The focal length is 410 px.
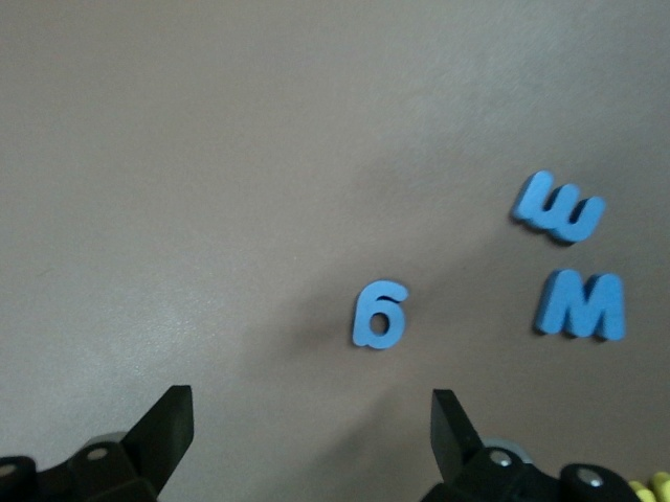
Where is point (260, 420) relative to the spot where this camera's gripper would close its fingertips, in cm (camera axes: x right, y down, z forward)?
(-2.9, 2.1, 4.0)

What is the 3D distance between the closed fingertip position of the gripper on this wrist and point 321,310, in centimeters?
5.2

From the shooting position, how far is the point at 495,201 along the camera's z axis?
0.199 metres

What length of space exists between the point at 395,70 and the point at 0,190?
209mm

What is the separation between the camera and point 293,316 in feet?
0.665

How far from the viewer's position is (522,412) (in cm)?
20.1

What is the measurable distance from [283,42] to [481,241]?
13.9 centimetres

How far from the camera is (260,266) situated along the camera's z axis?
0.203 m

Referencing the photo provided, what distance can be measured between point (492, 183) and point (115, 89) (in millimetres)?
194

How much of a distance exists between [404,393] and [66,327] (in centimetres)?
17.5

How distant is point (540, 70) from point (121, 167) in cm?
21.3

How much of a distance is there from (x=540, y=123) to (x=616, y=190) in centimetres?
5.0

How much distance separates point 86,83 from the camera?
0.203 meters

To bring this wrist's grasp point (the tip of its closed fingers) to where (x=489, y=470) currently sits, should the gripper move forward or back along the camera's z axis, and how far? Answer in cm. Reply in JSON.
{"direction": "back", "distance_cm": 6.5}

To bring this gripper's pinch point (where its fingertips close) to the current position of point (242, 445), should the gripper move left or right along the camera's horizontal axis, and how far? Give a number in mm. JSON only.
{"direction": "left", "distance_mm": 38}

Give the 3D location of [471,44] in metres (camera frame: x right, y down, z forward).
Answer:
(0.065, -0.104, 0.197)

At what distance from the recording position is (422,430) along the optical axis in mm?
202

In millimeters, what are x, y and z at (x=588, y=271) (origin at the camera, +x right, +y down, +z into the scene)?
(124, 8, 199)

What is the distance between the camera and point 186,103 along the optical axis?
0.662 feet

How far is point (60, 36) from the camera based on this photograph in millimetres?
203

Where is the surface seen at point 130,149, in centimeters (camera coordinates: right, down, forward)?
(-10.5, -5.4, 20.3)

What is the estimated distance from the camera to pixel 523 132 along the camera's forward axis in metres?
0.198
